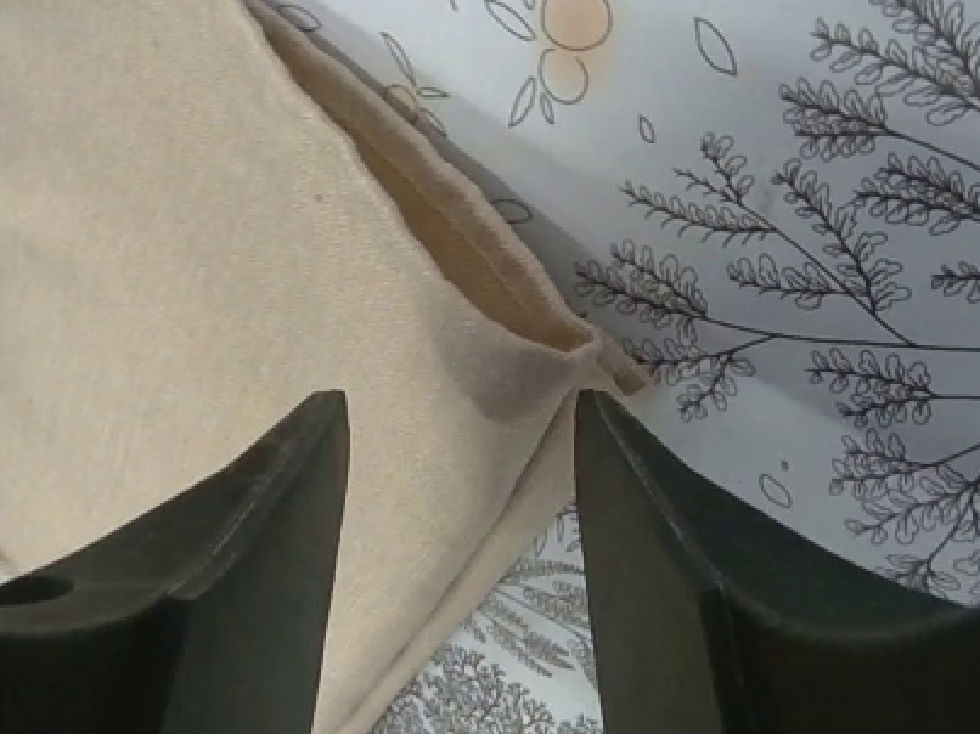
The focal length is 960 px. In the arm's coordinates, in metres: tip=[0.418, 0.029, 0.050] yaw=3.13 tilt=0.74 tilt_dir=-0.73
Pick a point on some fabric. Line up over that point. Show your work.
Fabric: at (151, 229)
Spot straight below the gripper: (566, 334)
Offset right in the picture ~ -0.121 m
Offset up in the picture ~ -0.005 m, after correcting for the viewing angle (in raw pixels, the point is above the landing spot)
Picture right, in the arm's axes = (cos(yaw), sin(yaw)) = (cos(3.13), sin(3.13)) = (-1.000, 0.012)
Picture up, in the arm's axes = (-sin(yaw), cos(yaw)) = (-0.012, -1.000)
Move = offset right * picture right + offset up * picture up = -0.121 * (-1.000, 0.012) + (-0.005) * (-0.012, -1.000) = (0.121, 0.004) m
Goal = tip + move = (0.418, 0.029) + (0.121, 0.004) = (0.539, 0.033) m
Length of the move = sqrt(0.121**2 + 0.004**2) = 0.121 m
Lined up already (within 0.02 m)? 0.121 >= 0.02, so no
